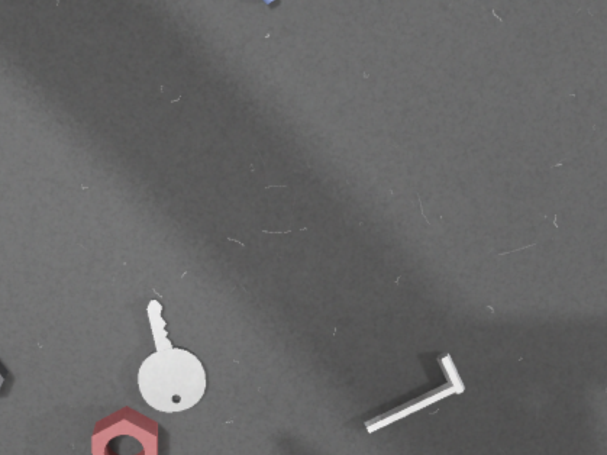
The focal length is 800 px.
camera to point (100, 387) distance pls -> about 0.319 meters
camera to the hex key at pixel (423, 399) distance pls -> about 0.334 meters
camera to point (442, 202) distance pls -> about 0.324 meters
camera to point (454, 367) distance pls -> about 0.334 meters
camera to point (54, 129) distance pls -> about 0.298 meters
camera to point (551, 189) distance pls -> about 0.329 meters
